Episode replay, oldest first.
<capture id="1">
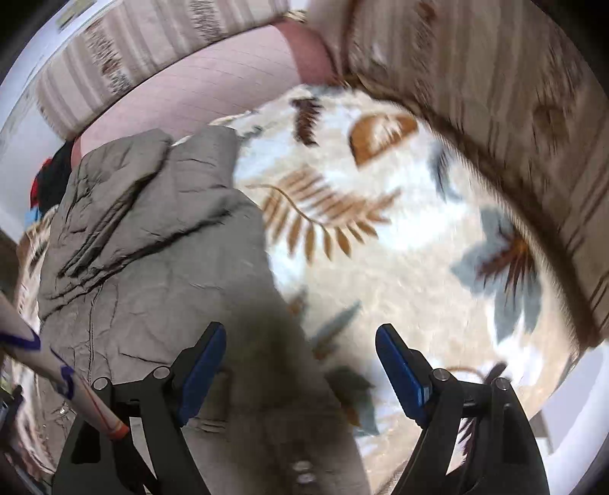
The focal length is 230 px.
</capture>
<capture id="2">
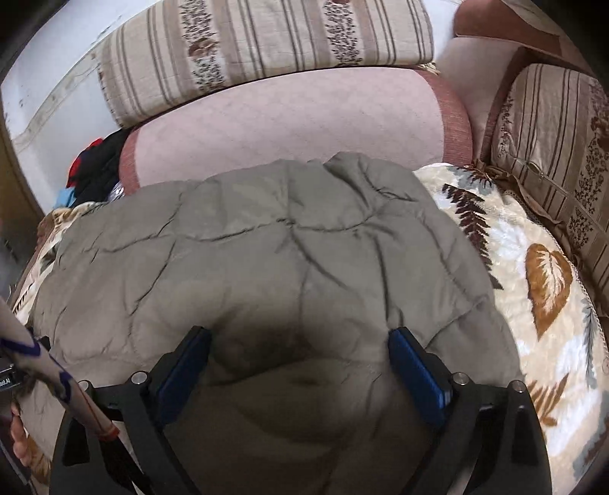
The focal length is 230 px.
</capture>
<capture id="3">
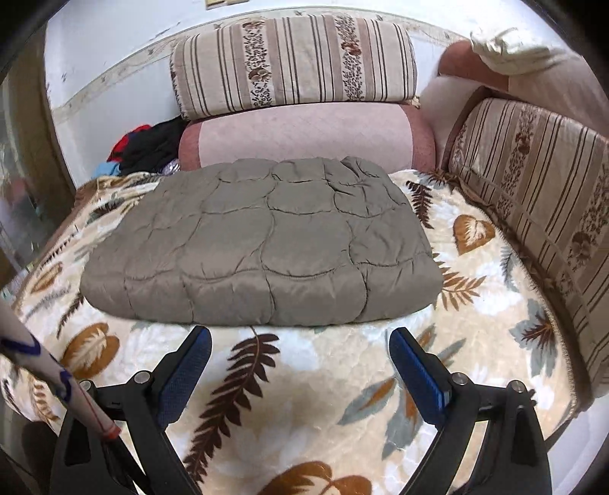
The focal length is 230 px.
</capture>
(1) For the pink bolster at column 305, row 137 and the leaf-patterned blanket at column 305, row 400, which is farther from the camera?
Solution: the pink bolster
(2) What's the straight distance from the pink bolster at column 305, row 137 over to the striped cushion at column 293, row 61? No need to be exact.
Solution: 25 cm
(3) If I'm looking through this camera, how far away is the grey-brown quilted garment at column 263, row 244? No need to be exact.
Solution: 26 cm
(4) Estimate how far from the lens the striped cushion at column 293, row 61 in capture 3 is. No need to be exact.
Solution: 48 cm
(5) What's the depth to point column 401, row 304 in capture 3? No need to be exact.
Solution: 25 cm
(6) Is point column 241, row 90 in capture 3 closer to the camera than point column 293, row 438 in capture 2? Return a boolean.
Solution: false
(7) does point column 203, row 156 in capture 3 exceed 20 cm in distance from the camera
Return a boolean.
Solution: true
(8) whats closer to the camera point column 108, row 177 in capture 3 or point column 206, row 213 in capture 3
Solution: point column 206, row 213 in capture 3
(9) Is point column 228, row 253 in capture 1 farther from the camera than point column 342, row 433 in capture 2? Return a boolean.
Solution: true
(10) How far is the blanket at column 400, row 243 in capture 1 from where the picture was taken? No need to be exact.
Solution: 21 cm
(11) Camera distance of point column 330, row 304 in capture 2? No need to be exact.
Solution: 12 cm
